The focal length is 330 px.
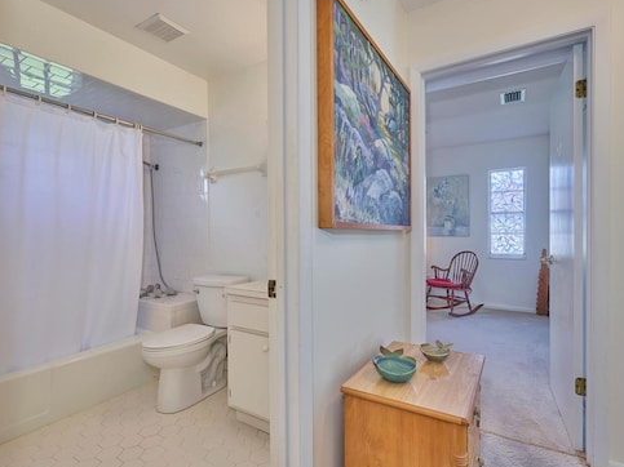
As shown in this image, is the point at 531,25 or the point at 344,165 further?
the point at 531,25

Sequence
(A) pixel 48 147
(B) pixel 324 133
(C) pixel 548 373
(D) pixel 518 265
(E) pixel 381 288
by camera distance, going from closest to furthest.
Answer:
(B) pixel 324 133 < (E) pixel 381 288 < (A) pixel 48 147 < (C) pixel 548 373 < (D) pixel 518 265

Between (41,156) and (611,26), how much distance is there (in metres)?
2.97

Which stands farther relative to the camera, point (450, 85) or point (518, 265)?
point (518, 265)

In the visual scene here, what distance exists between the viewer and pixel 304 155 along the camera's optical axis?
108 cm

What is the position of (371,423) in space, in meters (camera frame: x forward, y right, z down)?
(1.13, 0.20, 0.66)

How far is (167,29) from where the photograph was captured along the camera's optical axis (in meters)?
1.99

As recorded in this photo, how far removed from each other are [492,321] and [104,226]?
405cm

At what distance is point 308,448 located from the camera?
1.08 meters

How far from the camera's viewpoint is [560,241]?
197 cm

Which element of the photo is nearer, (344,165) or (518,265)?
(344,165)

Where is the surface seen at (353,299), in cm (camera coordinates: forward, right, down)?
(135, 17, 27)

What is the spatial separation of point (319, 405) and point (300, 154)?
2.85 feet

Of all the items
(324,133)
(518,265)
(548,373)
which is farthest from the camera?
(518,265)

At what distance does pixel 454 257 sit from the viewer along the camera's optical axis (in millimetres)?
4790

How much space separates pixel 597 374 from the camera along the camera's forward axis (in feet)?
4.84

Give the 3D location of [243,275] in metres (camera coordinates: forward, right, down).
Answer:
(2.41, -0.51, 0.31)

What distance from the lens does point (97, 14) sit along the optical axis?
1.87m

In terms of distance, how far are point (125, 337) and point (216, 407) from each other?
0.85 meters

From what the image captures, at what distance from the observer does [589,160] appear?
5.01 ft

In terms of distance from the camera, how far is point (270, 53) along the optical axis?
3.59 feet

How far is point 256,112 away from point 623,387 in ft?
8.22

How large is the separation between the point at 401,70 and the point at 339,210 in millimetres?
1193
